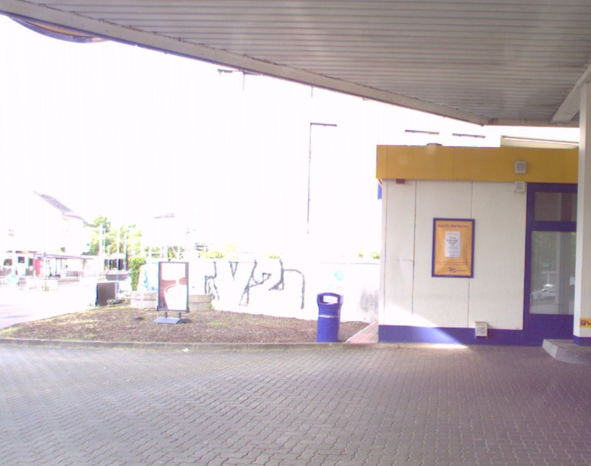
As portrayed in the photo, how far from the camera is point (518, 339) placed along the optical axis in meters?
8.53

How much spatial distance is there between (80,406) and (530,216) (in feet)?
23.7

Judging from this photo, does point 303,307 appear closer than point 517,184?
No

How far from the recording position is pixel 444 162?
29.7 ft

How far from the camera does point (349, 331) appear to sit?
470 inches

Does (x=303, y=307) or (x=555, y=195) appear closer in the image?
(x=555, y=195)

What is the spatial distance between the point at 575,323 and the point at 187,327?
848 centimetres

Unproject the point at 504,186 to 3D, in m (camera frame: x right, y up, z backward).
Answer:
(3.74, 0.86, -8.81)

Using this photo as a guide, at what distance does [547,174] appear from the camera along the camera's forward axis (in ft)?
28.0

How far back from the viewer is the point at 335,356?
857 centimetres

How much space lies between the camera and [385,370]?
725cm

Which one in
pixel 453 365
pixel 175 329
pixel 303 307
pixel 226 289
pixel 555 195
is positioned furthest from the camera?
pixel 226 289

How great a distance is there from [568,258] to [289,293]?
9.63 metres

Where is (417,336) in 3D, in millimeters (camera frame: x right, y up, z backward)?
(2225, -1835, -9025)

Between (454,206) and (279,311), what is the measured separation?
357 inches

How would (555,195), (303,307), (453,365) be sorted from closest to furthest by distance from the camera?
(453,365) → (555,195) → (303,307)

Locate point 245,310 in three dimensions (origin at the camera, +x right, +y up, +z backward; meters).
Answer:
(-1.50, -2.61, -18.38)

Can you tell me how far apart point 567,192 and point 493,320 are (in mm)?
2616

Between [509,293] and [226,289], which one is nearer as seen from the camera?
[509,293]

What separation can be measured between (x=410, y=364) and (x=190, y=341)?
15.7 ft

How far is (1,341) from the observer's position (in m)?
12.5

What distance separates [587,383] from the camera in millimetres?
5826

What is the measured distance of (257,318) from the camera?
16162 millimetres
